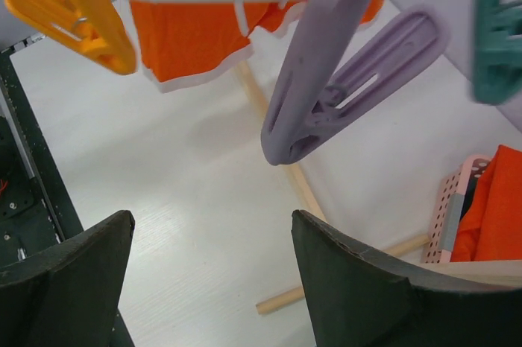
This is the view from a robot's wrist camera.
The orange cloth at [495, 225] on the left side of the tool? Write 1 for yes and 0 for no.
0
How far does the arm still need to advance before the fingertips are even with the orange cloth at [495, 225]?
About 127 millimeters
